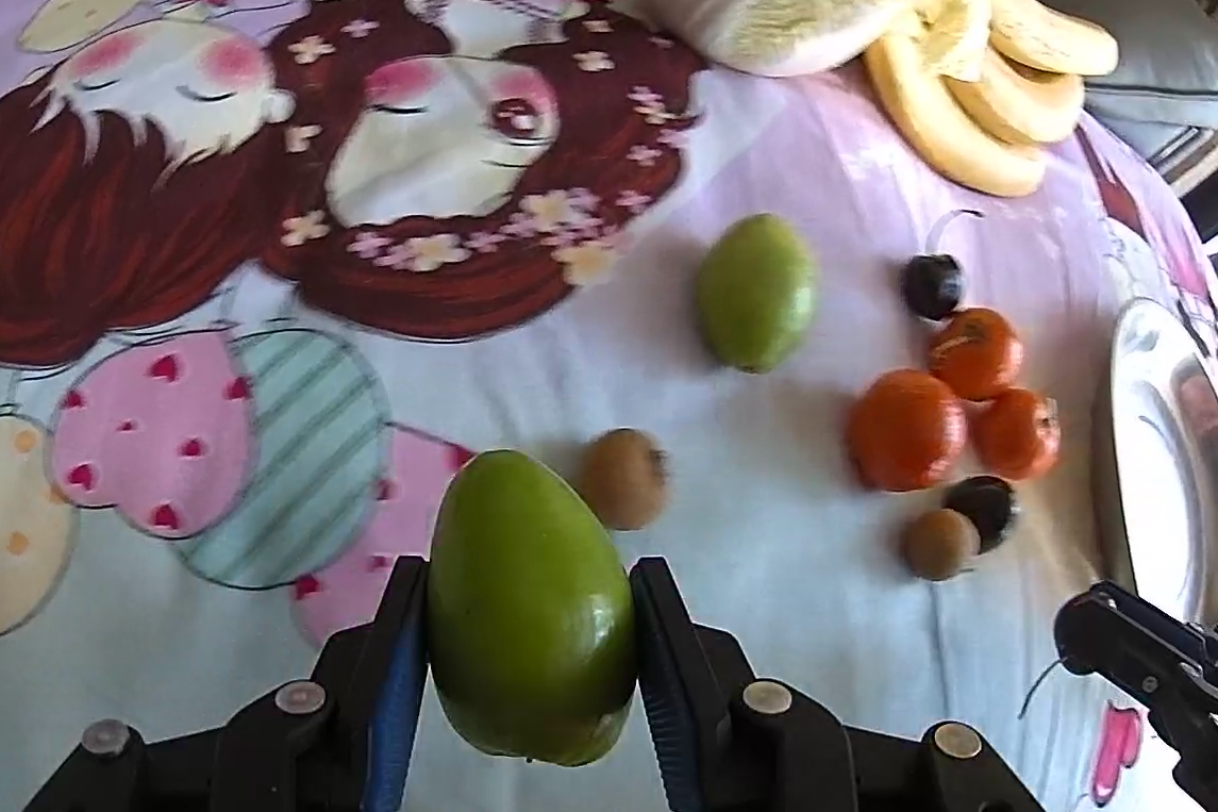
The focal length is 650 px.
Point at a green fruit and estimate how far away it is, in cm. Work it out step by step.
Location: (530, 607)
Edges: (428, 608), (632, 608)
Size in the image = 632 - 428 = 204 px
Physical size: about 3.2 cm
Depth = focal length * physical size / size in the image = 650 * 3.2 / 204 = 10.2 cm
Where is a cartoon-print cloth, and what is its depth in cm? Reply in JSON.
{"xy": [282, 175], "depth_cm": 19.5}
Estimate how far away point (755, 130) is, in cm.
24.2
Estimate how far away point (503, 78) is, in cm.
22.2
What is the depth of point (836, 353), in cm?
21.2
